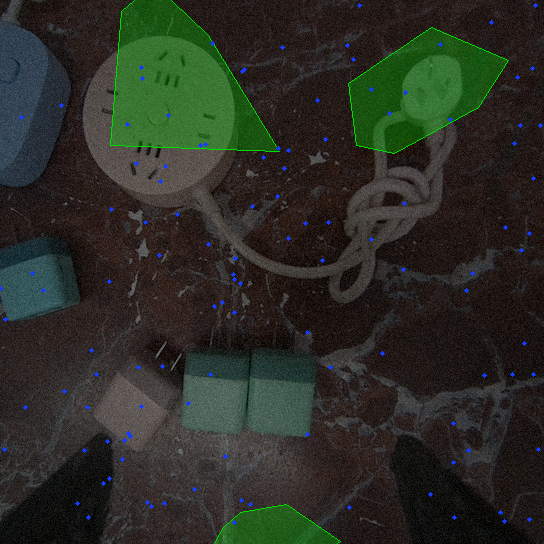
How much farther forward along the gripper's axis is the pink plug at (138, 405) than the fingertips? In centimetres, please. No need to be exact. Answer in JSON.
{"answer_cm": 8}
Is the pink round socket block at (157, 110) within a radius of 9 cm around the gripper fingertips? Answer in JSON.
{"answer": false}
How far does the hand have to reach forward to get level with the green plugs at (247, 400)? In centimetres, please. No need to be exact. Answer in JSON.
{"answer_cm": 8}
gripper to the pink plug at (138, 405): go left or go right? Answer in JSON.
{"answer": "left"}
